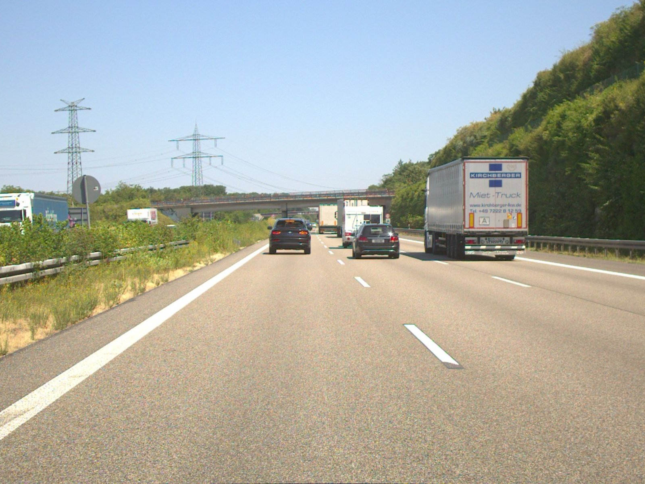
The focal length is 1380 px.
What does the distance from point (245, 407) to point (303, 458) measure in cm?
239

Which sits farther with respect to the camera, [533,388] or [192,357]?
[192,357]

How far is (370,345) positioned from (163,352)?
8.63ft

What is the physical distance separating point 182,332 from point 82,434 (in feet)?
29.1

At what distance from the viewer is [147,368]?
14.3 m

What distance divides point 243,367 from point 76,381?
206 cm

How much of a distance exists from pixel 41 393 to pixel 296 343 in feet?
18.6

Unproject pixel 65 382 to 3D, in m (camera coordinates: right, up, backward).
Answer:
(-2.43, -1.32, -13.06)

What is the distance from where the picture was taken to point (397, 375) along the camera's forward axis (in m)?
13.9

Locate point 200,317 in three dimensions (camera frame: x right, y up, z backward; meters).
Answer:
(-1.94, -1.19, -21.90)

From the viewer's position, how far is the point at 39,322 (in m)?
20.1

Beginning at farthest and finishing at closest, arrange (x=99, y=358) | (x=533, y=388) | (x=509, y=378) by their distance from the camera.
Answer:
1. (x=99, y=358)
2. (x=509, y=378)
3. (x=533, y=388)

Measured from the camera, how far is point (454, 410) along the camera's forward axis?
11.2 m

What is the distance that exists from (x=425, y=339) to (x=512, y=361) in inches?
111

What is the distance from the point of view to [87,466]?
8611mm

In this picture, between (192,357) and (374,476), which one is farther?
(192,357)

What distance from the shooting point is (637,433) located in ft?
32.9

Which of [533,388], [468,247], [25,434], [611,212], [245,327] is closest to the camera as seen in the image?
[25,434]

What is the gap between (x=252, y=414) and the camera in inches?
432

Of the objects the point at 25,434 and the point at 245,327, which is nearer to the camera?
the point at 25,434

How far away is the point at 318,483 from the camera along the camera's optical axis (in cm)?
808

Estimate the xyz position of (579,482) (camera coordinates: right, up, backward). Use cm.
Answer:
(151, -141, -813)

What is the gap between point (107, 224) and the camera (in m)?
36.8
